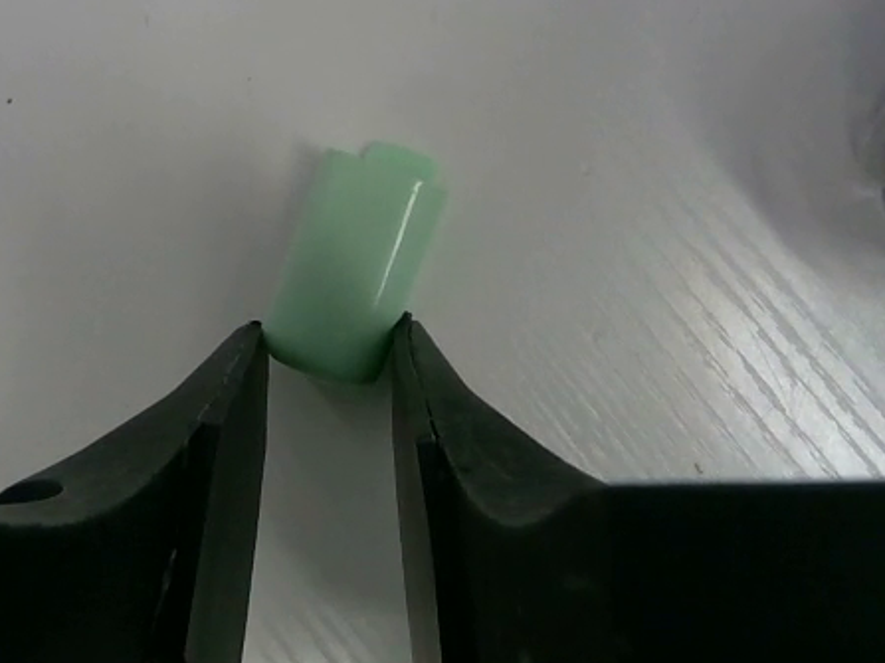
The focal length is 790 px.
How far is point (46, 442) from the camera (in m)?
0.16
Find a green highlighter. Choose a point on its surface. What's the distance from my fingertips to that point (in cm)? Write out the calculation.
Where the fingertips would meet: pixel (330, 340), depth ≈ 14.9 cm
Green highlighter: pixel (375, 202), depth ≈ 14.1 cm
Ahead = object depth - fingertip depth = 14.1 - 14.9 = -0.8 cm
Right of the fingertips ≈ 0.8 cm
Down from the fingertips ≈ -2.6 cm
Distance = √(ahead² + right² + down²) = √((-0.8)² + 0.8² + (-2.6)²) = 2.8 cm
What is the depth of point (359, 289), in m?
0.14
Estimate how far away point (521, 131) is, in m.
0.15
